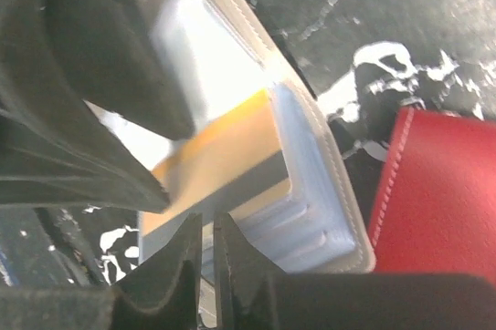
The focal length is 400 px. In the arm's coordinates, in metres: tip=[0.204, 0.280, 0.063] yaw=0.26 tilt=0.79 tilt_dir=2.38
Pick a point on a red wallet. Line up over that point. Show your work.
Red wallet: pixel (482, 193)
Spot straight below the gripper: (257, 189)
Error right in the picture ~ 0.087 m
Error up in the picture ~ 0.017 m
Picture right, in the arm's axes = (cos(yaw), sin(yaw)) = (cos(0.26), sin(0.26)) = (0.966, 0.257)
Picture up, in the arm's axes = (-sin(yaw), cos(yaw)) = (-0.257, 0.966)
Move = error right * picture right + error up * picture up = 0.087 * (0.966, 0.257) + 0.017 * (-0.257, 0.966) = (0.080, 0.039) m
New position = tip + move = (0.204, 0.280) + (0.080, 0.039) = (0.284, 0.319) m
Length of the move = sqrt(0.080**2 + 0.039**2) = 0.089 m
Already lined up (within 0.02 m)? 0.089 >= 0.02, so no
